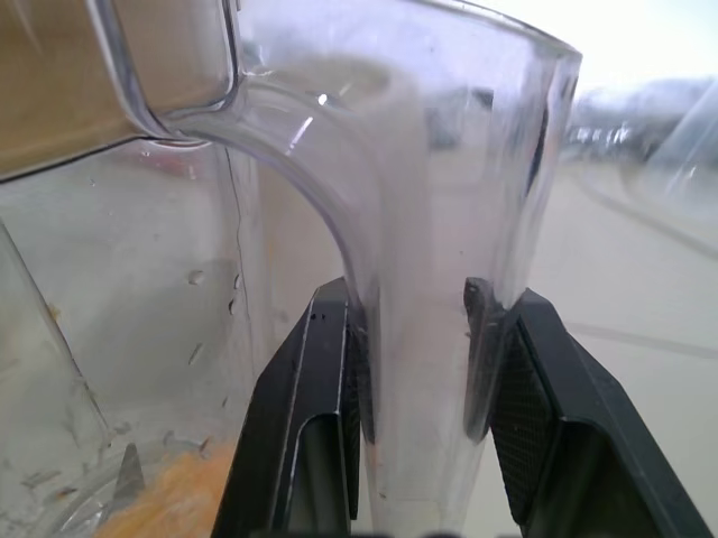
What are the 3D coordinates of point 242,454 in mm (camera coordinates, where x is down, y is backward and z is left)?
(25, -59, 15)

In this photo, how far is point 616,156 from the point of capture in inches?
17.12

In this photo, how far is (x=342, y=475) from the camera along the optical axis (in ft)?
0.212

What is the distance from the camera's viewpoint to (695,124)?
0.387m

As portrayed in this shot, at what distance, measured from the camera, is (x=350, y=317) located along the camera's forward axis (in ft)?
0.241

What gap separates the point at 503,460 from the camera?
0.074m

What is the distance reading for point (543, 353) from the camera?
0.067 metres

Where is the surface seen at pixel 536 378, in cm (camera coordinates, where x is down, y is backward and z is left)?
(1.6, -6.4, -2.7)

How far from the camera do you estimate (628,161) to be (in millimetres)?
427

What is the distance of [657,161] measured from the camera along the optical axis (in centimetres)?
41.3

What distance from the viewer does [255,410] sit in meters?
0.061

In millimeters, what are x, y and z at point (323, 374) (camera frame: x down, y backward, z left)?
(15, -64, 5)
